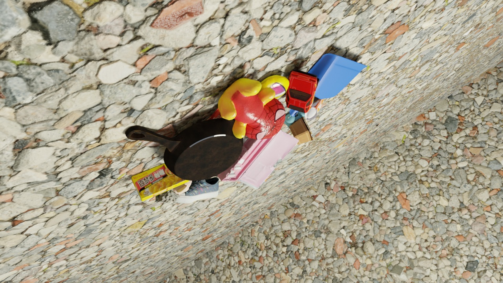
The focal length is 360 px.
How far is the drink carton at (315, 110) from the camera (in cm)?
125.6
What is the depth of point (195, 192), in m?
1.295
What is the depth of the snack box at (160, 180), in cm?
105.7
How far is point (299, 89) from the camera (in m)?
0.993
